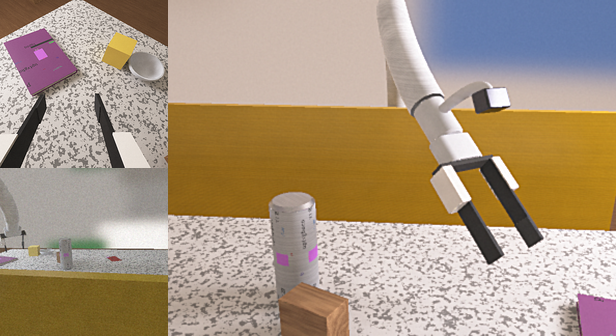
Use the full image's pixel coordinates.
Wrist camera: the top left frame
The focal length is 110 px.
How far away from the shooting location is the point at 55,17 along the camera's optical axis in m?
0.37

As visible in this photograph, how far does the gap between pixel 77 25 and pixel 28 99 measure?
10.92 inches

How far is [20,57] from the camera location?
0.26 meters

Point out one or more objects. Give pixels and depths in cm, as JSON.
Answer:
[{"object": "book", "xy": [39, 61], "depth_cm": 26.6}, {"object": "bowl", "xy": [145, 66], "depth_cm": 30.8}, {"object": "cube", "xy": [119, 51], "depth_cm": 25.3}]

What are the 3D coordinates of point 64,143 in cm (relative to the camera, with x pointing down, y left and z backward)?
(11.2, 3.7, -20.5)

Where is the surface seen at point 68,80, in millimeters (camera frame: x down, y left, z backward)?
(-8, 37, -266)

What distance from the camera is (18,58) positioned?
0.860 feet

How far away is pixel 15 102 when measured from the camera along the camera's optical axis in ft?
0.74

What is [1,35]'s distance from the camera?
1.53 m

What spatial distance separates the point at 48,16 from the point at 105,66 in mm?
263

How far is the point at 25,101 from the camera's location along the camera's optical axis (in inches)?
9.06

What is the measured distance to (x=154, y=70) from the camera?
297 millimetres

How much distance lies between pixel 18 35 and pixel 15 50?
2.80 inches

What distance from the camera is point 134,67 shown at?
302 millimetres

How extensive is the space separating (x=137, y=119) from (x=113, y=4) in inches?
101.89
